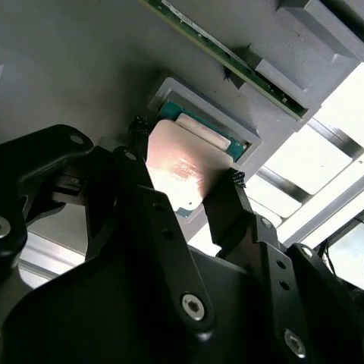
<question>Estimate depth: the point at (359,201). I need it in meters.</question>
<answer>about 0.201m</answer>
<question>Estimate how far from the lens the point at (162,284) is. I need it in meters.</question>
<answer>about 0.064m</answer>
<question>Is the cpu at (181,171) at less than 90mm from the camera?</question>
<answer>no</answer>
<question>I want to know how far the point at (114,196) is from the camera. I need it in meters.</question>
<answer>about 0.097m</answer>
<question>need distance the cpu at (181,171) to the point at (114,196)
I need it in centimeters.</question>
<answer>about 5.5cm</answer>
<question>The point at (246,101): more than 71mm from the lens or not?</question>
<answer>yes</answer>
